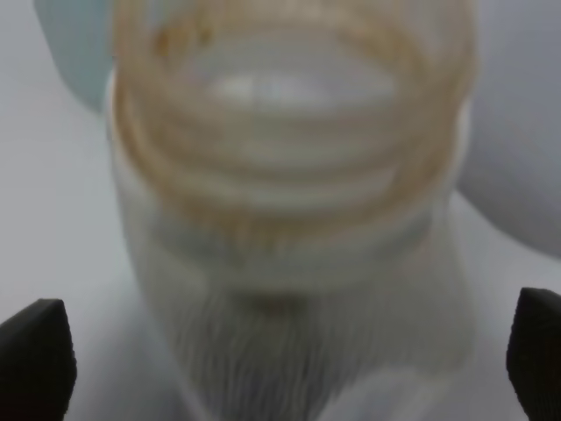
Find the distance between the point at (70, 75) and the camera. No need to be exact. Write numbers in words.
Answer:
twenty-three centimetres
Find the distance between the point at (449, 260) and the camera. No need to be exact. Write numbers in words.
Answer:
twenty centimetres
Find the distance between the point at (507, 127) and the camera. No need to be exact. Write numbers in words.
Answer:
twenty-five centimetres
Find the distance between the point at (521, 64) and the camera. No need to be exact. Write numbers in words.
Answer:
twenty-seven centimetres
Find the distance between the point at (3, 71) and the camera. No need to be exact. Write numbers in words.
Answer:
twenty-four centimetres
